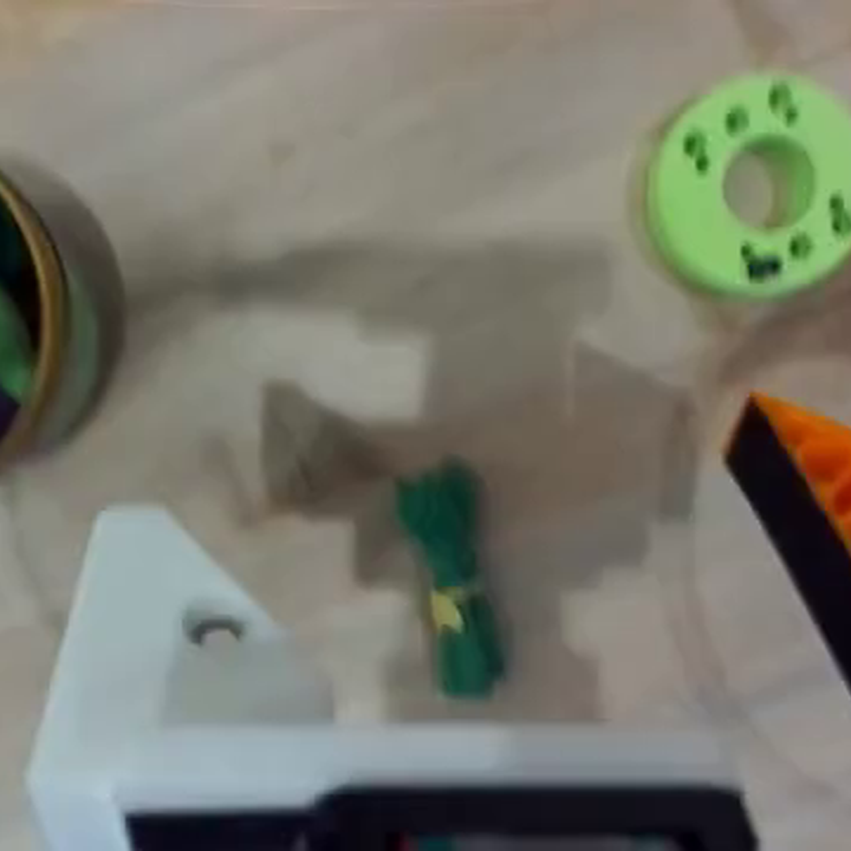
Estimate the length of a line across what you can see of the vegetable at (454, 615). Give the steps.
True span ≈ 10.1 cm
Edges: (432, 469), (468, 698)
Span in the image = √((468 − 432)² + (698 − 469)²) = 232 px
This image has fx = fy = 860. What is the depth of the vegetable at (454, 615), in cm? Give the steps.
Depth = focal length × true span / span in the image = 860 × 10.1 / 232 = 37.4 cm
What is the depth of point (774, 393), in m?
0.389
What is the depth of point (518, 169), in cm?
39.7
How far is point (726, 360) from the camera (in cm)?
39.1
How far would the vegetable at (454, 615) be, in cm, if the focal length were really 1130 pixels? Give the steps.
Depth = focal length × true span / span in the image = 1130 × 10.1 / 232 = 49.2 cm
